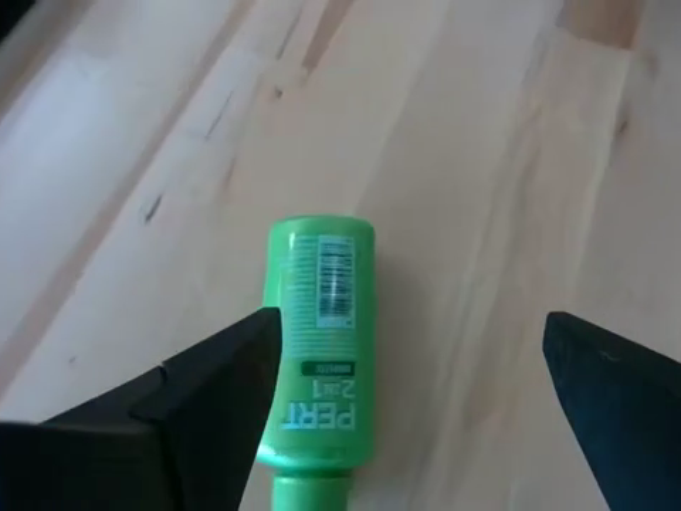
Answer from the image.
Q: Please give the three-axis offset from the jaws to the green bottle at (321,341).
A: left by 2.6cm, down by 1.7cm and forward by 2.8cm
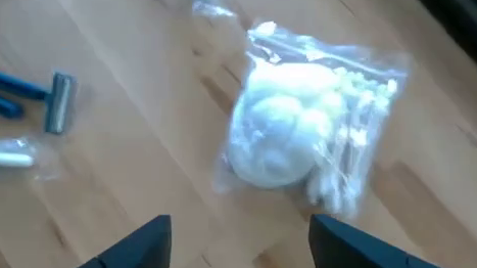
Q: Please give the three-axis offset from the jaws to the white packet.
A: right by 3.9cm, up by 0.7cm and forward by 8.0cm
